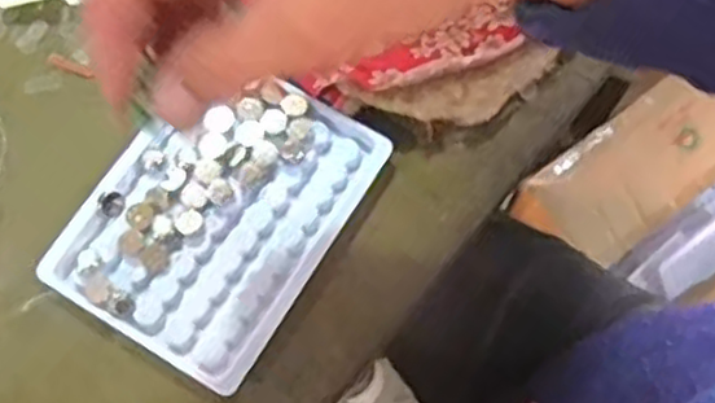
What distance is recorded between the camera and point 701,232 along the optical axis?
3.345ft

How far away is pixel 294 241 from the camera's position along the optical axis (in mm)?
378

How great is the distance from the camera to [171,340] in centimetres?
36.2

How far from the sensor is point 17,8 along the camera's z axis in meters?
0.411

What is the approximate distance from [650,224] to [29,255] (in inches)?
32.73

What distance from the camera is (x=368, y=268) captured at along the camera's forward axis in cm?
38.1

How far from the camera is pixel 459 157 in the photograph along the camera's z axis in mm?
392

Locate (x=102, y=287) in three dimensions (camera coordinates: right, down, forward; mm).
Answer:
(-105, 35, 365)

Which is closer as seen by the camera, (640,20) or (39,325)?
(640,20)

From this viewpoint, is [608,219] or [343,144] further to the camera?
[608,219]

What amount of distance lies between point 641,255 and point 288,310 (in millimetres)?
739

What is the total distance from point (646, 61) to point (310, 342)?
0.171 m

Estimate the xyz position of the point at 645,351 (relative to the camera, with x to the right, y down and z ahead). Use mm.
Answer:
(160, 84, 493)

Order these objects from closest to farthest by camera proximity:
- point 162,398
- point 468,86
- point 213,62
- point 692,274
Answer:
1. point 213,62
2. point 162,398
3. point 468,86
4. point 692,274

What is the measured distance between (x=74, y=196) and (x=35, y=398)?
0.281 ft

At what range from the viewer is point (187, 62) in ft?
0.842

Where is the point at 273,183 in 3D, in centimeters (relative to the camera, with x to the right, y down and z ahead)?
(-3.6, -0.8, 38.5)

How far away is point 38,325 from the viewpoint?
36.1 centimetres

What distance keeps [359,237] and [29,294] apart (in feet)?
0.456

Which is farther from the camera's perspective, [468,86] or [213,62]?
[468,86]

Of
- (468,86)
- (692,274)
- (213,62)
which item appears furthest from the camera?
(692,274)

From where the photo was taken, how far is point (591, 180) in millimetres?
1036

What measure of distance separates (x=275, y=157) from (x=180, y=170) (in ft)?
0.134
